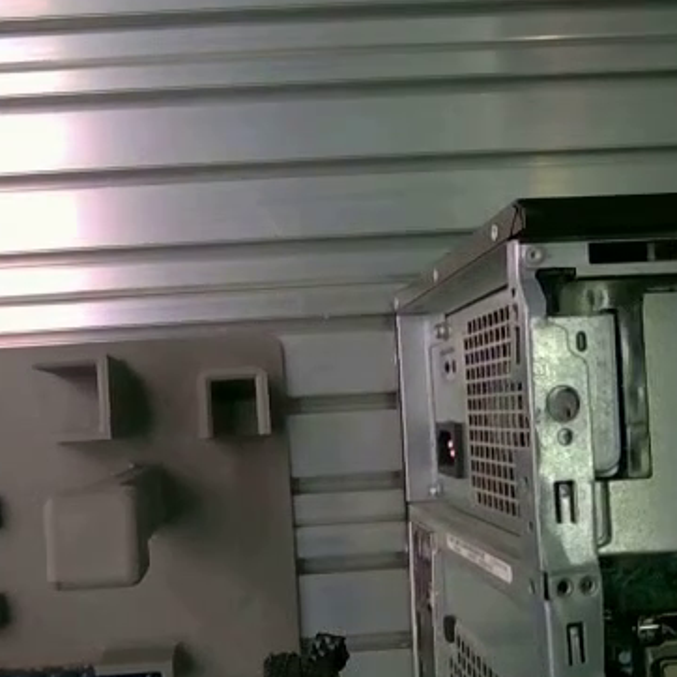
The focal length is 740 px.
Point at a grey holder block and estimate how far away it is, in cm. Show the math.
Position in the image: (100, 528)
Edges: (102, 482), (110, 586)
Span in the image = √((110 − 102)² + (586 − 482)²) = 104 px
Actual span ≈ 3.1 cm
Distance = focal length × actual span ÷ span in the image = 740 × 3.1 ÷ 104 = 22.1 cm
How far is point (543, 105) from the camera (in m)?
0.378
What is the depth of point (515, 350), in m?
0.209
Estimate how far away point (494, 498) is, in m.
0.274
